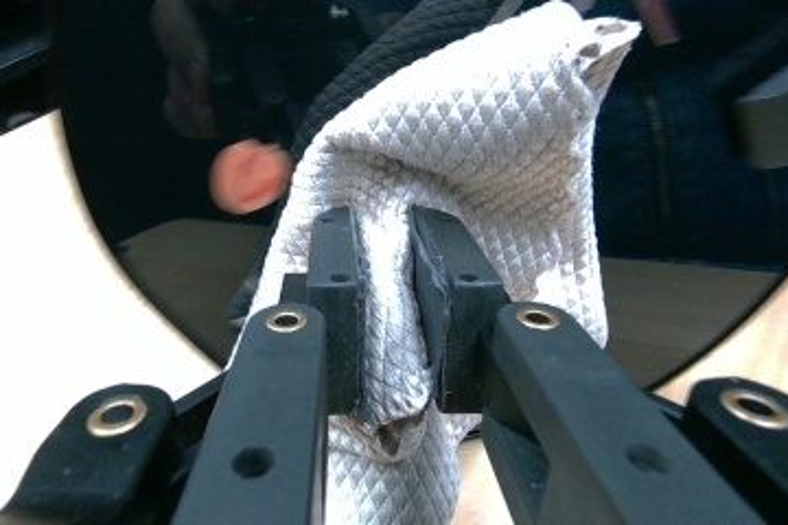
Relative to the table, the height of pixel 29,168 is 0.0 centimeters.
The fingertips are 9.7 centimeters off the table.
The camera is 17.0 centimeters above the table.
